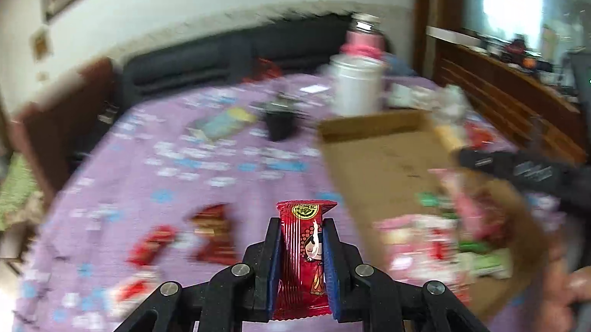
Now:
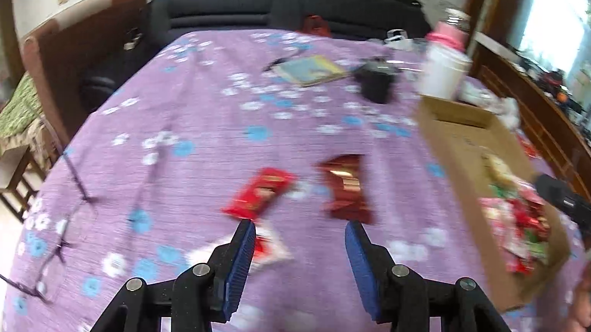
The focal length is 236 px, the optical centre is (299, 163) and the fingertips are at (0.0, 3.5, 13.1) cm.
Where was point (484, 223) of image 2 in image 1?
[379, 252]
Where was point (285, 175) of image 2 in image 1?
[173, 230]
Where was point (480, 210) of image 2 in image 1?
[377, 236]
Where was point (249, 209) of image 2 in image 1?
[139, 259]
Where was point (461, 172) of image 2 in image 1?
[351, 197]
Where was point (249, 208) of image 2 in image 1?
[139, 259]
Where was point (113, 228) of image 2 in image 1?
[71, 276]
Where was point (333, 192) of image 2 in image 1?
[207, 240]
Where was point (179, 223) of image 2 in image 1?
[106, 271]
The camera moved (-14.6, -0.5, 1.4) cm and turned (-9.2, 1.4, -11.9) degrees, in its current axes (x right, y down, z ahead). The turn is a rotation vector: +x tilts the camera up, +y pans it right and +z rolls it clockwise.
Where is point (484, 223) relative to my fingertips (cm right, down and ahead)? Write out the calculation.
Same point in image 1: (379, 252)
Lens distortion: too large to triangulate
Depth ≈ 17.7 cm
Right of the camera ≈ 18.5 cm
Down from the camera ≈ 6.1 cm
Offset = (right, down, depth) - fingertips = (18.5, 6.1, 17.7) - (0.0, 3.5, 13.1) = (18.5, 2.6, 4.6) cm
Between the fingers? no
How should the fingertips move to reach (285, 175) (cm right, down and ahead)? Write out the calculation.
Same point in image 1: (173, 230)
Lens distortion: too large to triangulate
Depth ≈ 21.9 cm
Right of the camera = (x - centre x) · depth / focal length = (285 - 299) · 21.9 / 236 = -1.3 cm
Down from the camera = (y - centre y) · depth / focal length = (175 - 163) · 21.9 / 236 = 1.1 cm
Offset = (right, down, depth) - fingertips = (-1.3, 1.1, 21.9) - (0.0, 3.5, 13.1) = (-1.3, -2.4, 8.8) cm
Between the fingers? no
